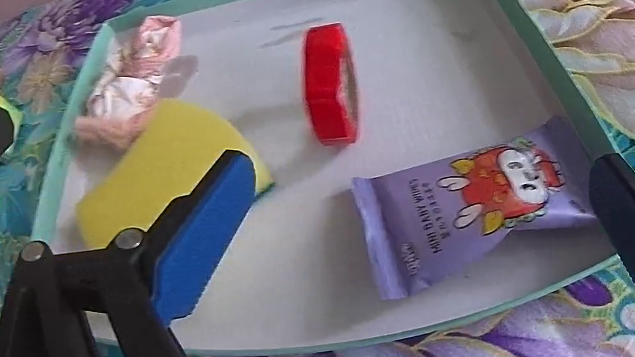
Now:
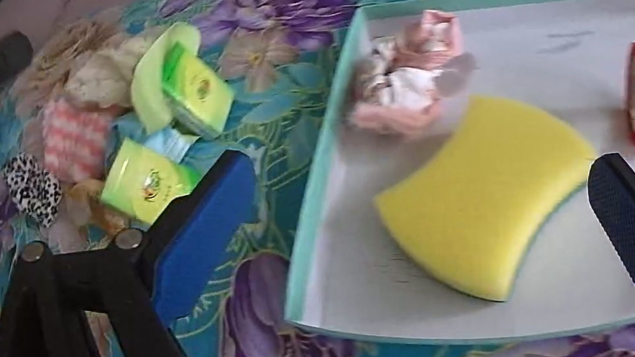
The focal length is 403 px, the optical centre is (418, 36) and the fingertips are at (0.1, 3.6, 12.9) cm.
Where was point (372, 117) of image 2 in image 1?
[87, 128]
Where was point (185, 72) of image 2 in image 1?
out of view
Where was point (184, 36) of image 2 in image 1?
out of view
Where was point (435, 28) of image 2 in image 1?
[154, 34]
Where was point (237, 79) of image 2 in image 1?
[27, 103]
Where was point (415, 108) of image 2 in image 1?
[125, 116]
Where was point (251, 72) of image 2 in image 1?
[37, 95]
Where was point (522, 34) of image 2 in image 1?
[251, 29]
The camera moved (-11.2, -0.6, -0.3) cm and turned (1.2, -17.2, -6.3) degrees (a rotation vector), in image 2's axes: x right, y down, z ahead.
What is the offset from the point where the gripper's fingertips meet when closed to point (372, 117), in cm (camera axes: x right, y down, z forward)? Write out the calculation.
Same point in image 1: (87, 128)
Lens distortion: too large to triangulate
Estimated depth ≈ 22.2 cm
Right of the camera = (x - centre x) · depth / focal length = (372 - 418) · 22.2 / 403 = -2.5 cm
Down from the camera = (y - centre y) · depth / focal length = (117 - 36) · 22.2 / 403 = 4.5 cm
From the fingertips = (right, down, depth) - fingertips = (-2.5, 4.5, 22.2) - (0.1, 3.6, 12.9) = (-2.6, 0.9, 9.3) cm
Between the fingers? no
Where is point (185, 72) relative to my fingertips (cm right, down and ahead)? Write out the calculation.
Same point in image 1: out of view, so can't triangulate
Estimated depth ≈ 25.2 cm
Right of the camera ≈ -16.7 cm
Down from the camera ≈ 2.6 cm
From the fingertips = (right, down, depth) - fingertips = (-16.7, 2.6, 25.2) - (0.1, 3.6, 12.9) = (-16.8, -1.0, 12.3) cm
Between the fingers? no
